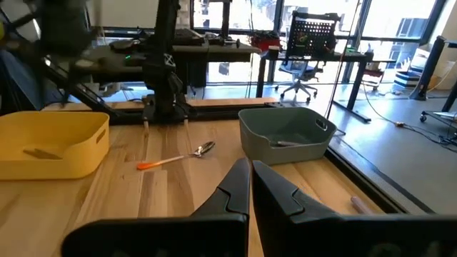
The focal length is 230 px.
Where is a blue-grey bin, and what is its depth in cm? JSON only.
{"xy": [270, 125], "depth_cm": 60.3}
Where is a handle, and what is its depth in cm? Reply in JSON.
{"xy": [143, 166], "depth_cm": 46.5}
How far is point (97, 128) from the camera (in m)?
0.502
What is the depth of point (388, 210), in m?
0.393
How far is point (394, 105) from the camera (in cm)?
349.6
